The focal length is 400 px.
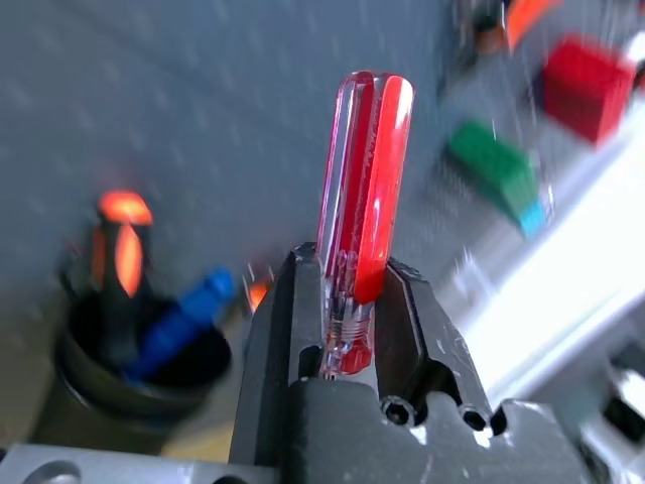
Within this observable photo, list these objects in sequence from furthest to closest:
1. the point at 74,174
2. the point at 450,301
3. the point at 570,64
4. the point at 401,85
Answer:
the point at 450,301 > the point at 570,64 > the point at 74,174 > the point at 401,85

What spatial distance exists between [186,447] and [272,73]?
1.292ft

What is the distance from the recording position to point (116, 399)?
0.634 feet

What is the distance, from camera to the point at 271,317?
0.305 feet

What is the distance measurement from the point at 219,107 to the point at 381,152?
13.3cm

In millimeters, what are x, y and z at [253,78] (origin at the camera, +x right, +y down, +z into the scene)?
(-36, -88, 211)

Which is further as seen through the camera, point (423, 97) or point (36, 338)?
point (423, 97)

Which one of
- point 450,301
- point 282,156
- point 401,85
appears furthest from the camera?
point 450,301

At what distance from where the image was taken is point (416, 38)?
0.275 meters

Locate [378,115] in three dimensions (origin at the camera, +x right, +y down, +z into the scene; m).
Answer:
(0.015, -0.033, 0.103)

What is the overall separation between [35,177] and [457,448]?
192 mm

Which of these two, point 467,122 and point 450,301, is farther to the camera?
point 450,301

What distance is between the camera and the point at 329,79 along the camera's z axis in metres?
0.245

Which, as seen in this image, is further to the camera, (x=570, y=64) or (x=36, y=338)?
(x=570, y=64)

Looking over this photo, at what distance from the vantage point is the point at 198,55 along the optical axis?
0.186 meters

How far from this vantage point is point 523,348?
913mm

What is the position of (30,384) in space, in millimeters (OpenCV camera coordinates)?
(-174, 85, 239)

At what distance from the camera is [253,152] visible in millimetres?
242

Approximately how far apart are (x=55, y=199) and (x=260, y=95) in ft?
0.375

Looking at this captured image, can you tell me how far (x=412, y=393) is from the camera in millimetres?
86

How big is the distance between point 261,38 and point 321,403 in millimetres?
191

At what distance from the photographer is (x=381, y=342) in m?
0.106

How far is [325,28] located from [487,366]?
0.916m
